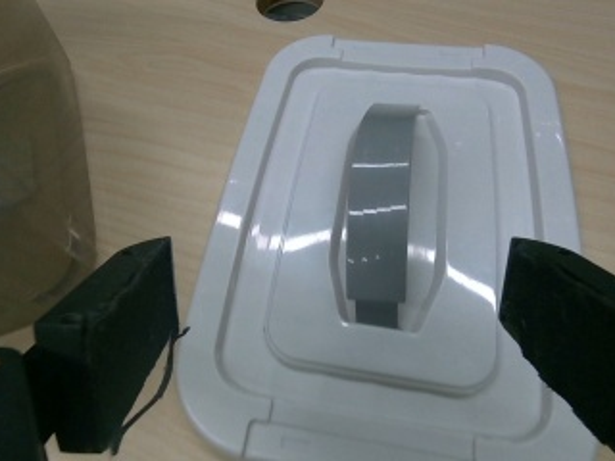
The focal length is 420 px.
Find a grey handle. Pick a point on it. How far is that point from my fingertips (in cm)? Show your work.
Where the fingertips would meet: at (335, 254), depth: about 11.2 cm
Grey handle: at (389, 225), depth: about 16.8 cm
Ahead = object depth - fingertip depth = 16.8 - 11.2 = 5.6 cm
Right of the fingertips: about 2.6 cm
Down from the fingertips: about -0.8 cm
Straight-line distance = sqrt(ahead^2 + right^2 + down^2) = sqrt(5.6^2 + 2.6^2 + (-0.8)^2) = 6.2 cm
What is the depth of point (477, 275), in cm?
19.6
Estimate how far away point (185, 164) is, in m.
0.24
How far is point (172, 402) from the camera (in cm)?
18.1
